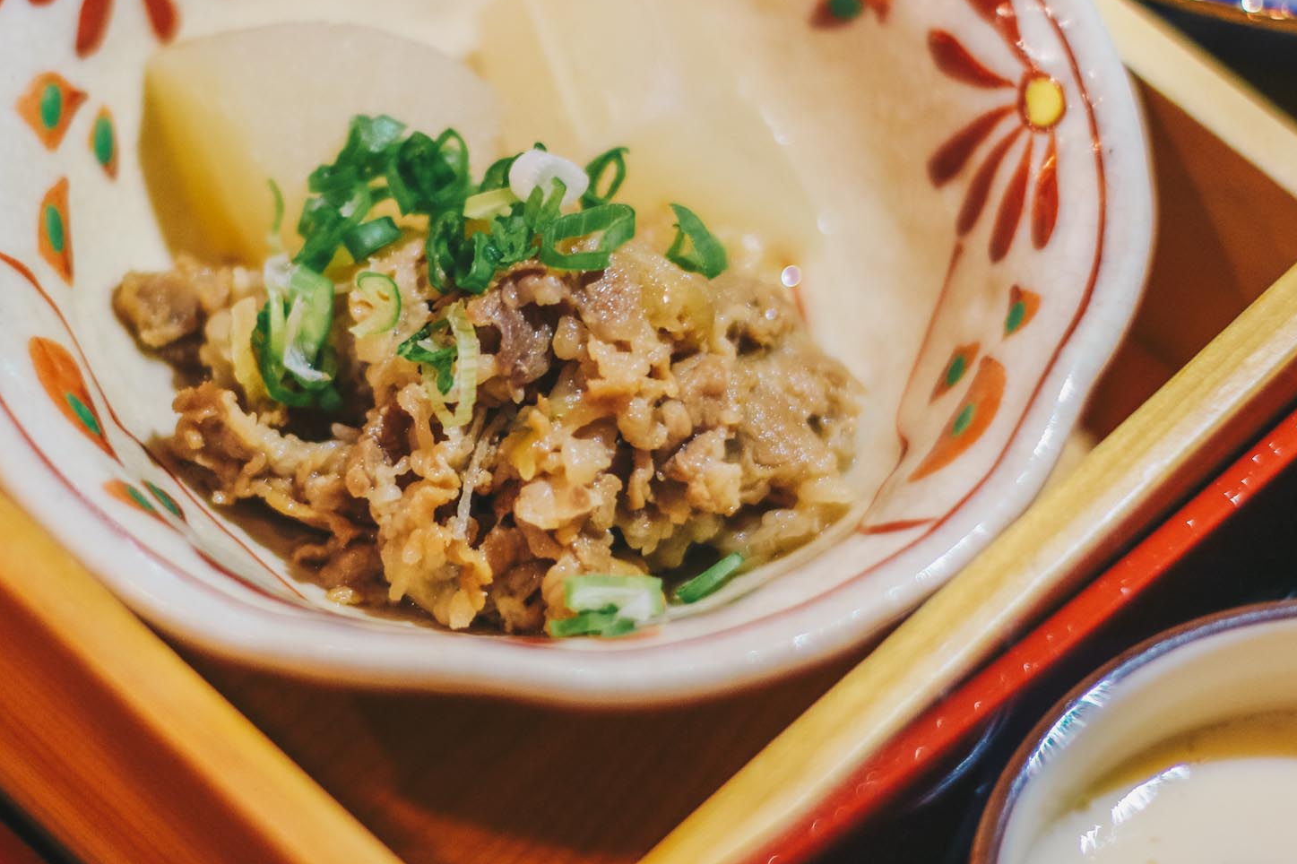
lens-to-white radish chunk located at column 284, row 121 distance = 163 mm
